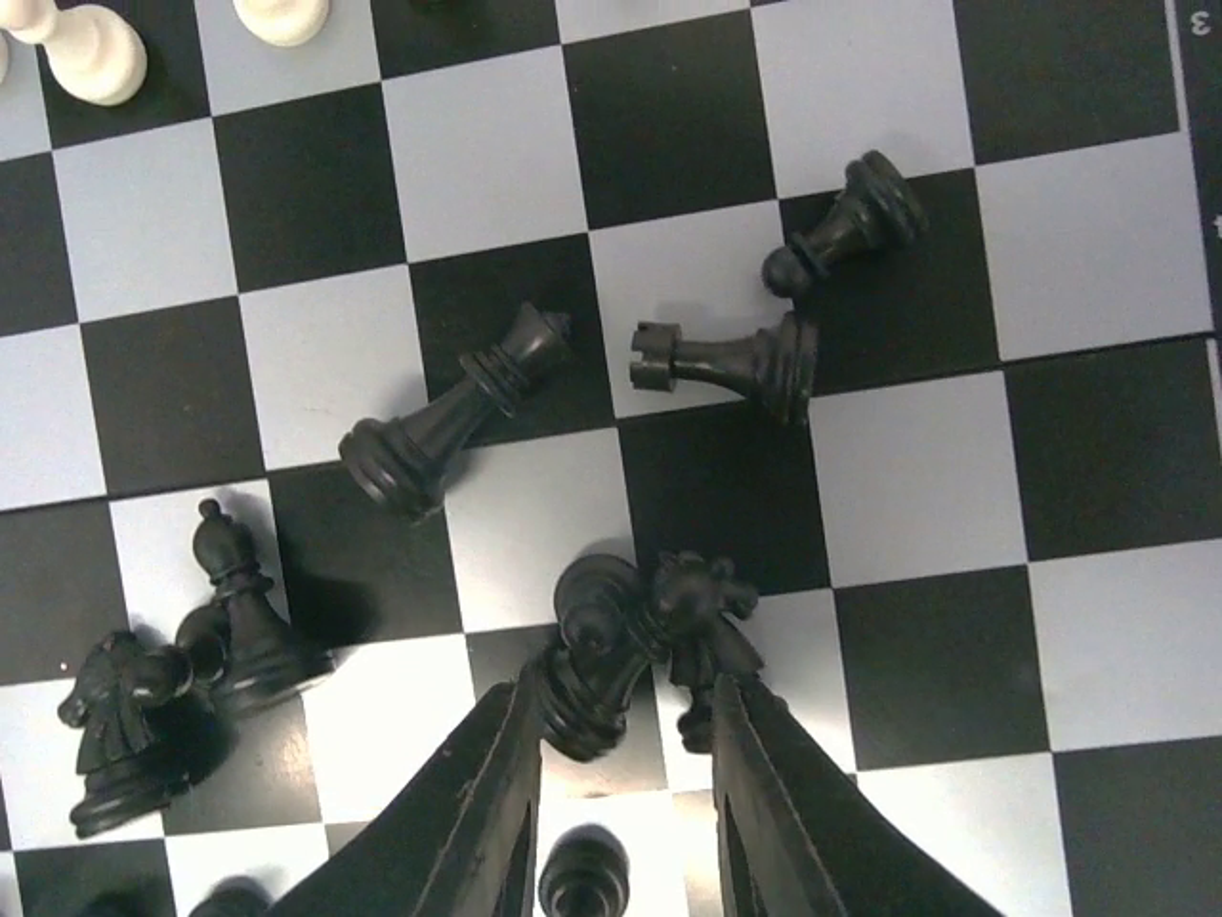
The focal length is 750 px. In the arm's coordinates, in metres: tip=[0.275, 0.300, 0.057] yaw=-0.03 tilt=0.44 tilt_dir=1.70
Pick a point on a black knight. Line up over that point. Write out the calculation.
Black knight: at (707, 602)
Spot straight below the gripper: (632, 680)
Gap right in the picture ~ 0.011 m
Gap up in the picture ~ 0.011 m
Picture right, in the arm's axes = (cos(yaw), sin(yaw)) = (cos(-0.03), sin(-0.03)) = (1.000, -0.030)
Picture up, in the arm's axes = (-sin(yaw), cos(yaw)) = (0.030, 1.000)
Move = gap right * picture right + gap up * picture up = 0.011 * (1.000, -0.030) + 0.011 * (0.030, 1.000) = (0.011, 0.011) m
Goal = tip + move = (0.275, 0.300) + (0.011, 0.011) = (0.286, 0.311) m
Distance to move = sqrt(0.011**2 + 0.011**2) = 0.016 m
Lined up before moving (within 0.02 m)? 0.016 < 0.02, so yes
